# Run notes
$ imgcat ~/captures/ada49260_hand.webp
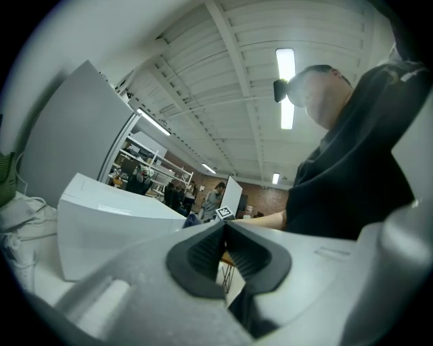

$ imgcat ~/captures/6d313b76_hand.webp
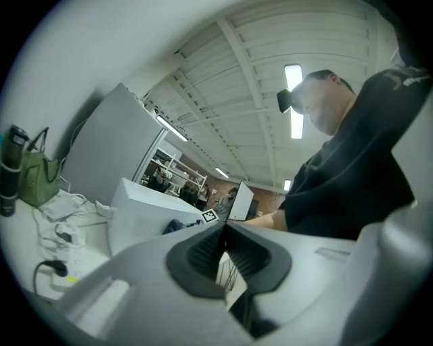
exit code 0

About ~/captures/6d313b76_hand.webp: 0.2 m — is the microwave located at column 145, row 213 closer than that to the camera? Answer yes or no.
no
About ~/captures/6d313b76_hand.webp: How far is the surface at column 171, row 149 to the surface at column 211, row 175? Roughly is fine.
approx. 2.2 m
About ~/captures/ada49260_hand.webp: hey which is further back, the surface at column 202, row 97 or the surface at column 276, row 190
the surface at column 276, row 190
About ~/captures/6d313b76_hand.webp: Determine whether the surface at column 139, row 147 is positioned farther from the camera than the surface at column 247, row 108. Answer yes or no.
no
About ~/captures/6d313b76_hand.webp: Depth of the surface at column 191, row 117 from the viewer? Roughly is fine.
approx. 2.7 m
